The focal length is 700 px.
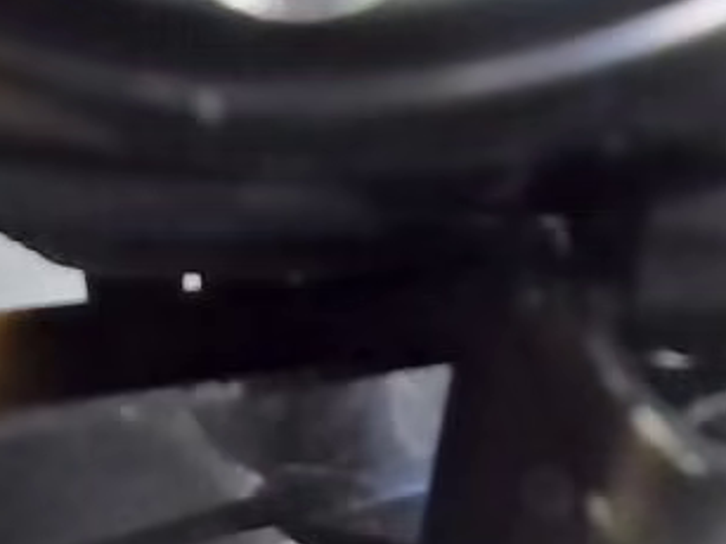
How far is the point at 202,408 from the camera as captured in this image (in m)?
0.08

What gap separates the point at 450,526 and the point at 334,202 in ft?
0.11

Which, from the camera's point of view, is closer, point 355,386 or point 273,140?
point 273,140

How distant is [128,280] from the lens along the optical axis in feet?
0.30

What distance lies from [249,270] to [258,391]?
0.02m

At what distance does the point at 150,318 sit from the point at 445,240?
42 millimetres

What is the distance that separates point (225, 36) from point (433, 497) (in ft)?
0.15

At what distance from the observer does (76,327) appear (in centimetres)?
8.6

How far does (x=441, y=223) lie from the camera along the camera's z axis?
63mm

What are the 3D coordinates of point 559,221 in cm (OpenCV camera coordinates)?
(1.6, -0.4, 6.3)

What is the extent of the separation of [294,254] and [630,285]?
1.14 inches

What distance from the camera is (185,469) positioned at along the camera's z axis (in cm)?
7.8

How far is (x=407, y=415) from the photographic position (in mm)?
82

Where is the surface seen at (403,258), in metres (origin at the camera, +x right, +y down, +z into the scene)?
(0.004, -0.001, 0.069)

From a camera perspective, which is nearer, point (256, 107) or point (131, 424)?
point (256, 107)

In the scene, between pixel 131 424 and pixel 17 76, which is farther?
pixel 131 424

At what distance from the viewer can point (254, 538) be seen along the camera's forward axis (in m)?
0.08

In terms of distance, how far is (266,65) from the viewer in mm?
52

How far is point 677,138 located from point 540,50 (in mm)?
13

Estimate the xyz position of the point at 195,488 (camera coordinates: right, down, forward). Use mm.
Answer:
(-20, 25, 78)

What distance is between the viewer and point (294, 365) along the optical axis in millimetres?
81
